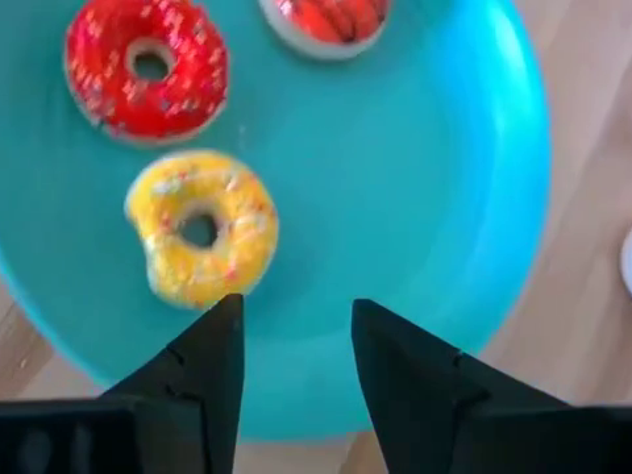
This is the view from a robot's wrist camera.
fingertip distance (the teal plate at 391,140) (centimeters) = 8.4
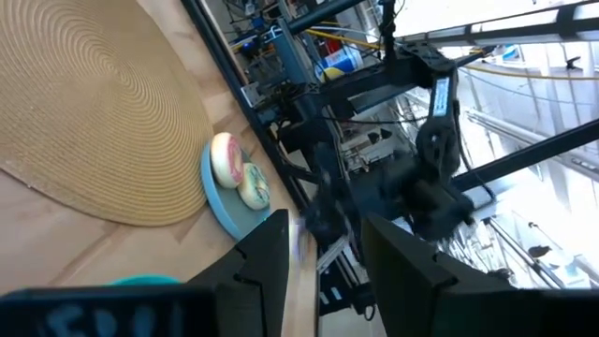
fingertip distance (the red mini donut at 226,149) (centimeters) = 30.9
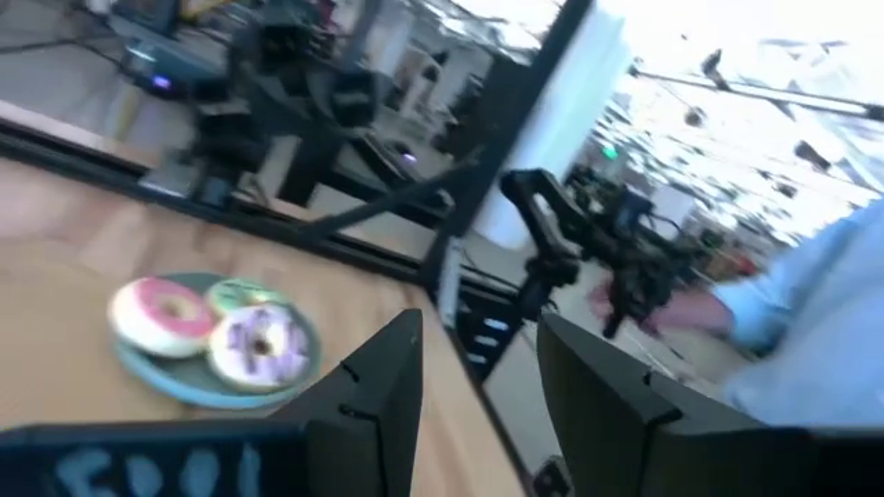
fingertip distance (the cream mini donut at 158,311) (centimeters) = 32.6
